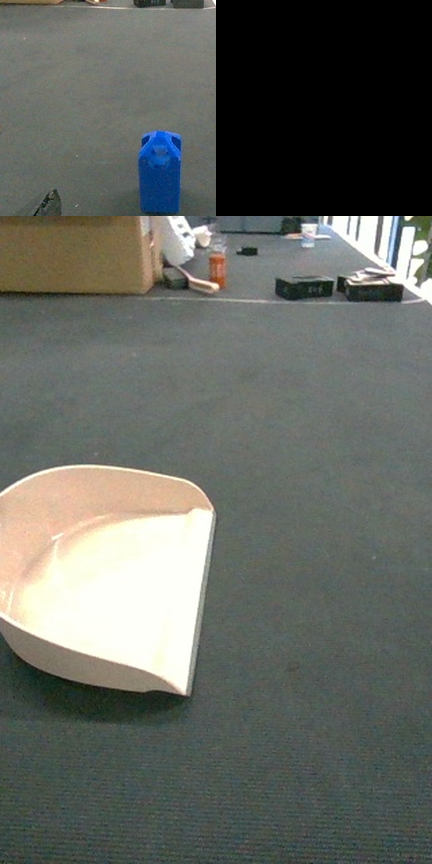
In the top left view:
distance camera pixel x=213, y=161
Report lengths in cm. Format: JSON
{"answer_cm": 44.7}

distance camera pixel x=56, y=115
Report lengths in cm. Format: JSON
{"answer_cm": 61.2}

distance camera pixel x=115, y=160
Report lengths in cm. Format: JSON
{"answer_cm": 47.0}

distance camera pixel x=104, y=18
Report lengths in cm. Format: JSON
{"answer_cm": 128.0}

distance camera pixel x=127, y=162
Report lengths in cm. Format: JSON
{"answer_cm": 46.0}

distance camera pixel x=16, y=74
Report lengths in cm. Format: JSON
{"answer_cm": 81.0}

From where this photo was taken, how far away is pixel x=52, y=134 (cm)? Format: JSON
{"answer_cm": 55.2}

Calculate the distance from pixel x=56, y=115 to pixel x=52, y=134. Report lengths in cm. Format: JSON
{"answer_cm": 6.8}

